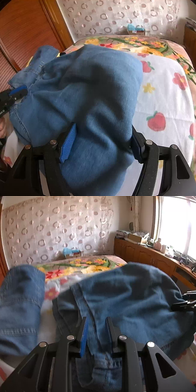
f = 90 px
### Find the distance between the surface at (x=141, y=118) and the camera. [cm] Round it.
That's 13 centimeters.

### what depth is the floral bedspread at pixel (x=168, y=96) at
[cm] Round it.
That's 14 centimeters.

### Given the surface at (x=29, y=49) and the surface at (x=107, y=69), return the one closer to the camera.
The surface at (x=107, y=69) is closer to the camera.

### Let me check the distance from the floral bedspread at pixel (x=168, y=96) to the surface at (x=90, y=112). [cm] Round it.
Somewhere around 15 centimeters.

